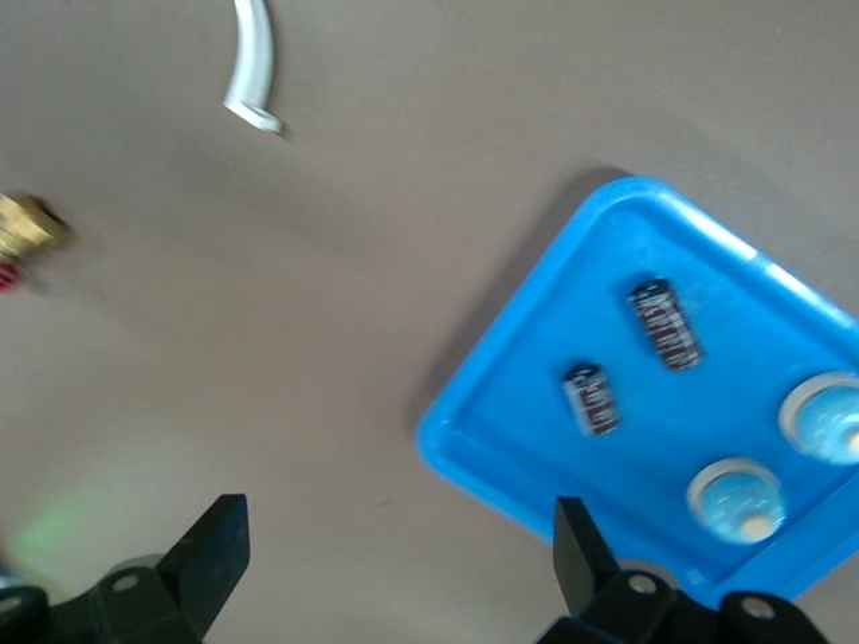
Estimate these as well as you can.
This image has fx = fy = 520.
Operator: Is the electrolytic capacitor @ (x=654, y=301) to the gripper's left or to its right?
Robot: right
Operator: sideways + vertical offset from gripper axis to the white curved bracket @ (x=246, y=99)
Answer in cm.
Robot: 11.3 centimetres to the left, 19.5 centimetres up
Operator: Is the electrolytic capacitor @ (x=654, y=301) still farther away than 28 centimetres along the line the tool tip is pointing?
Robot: nope
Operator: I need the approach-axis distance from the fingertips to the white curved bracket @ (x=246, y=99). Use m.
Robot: 0.191 metres
